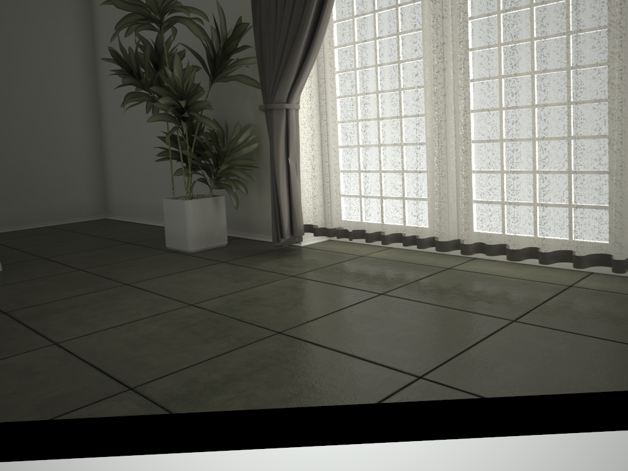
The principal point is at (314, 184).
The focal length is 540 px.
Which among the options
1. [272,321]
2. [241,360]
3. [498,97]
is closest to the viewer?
[241,360]

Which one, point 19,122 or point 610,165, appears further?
point 19,122

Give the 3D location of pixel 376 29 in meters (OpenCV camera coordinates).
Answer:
(0.36, -0.88, 3.09)

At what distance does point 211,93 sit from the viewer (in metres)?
4.28

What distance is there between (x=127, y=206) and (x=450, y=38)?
12.7 ft

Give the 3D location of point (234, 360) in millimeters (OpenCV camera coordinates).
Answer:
(-258, 574, 1761)

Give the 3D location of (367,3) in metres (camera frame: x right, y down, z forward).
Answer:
(0.30, -1.02, 3.05)

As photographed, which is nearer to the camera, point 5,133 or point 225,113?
point 225,113

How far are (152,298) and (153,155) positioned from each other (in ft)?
8.82

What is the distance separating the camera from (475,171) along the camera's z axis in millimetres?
2687

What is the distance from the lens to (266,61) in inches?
134

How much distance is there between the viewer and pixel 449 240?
2814 millimetres

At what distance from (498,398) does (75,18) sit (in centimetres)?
545

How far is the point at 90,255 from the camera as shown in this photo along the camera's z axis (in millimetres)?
3706

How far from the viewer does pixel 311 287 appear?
2.60 metres

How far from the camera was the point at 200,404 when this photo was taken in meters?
1.47

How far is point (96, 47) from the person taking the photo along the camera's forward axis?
18.5 ft

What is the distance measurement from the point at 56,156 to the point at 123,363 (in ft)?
13.9

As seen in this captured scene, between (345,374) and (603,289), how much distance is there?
1.37 metres

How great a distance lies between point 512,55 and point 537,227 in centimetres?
80

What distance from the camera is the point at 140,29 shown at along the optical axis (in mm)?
3324

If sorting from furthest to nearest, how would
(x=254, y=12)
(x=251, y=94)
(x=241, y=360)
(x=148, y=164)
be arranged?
(x=148, y=164) → (x=251, y=94) → (x=254, y=12) → (x=241, y=360)

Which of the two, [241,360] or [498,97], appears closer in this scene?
[241,360]
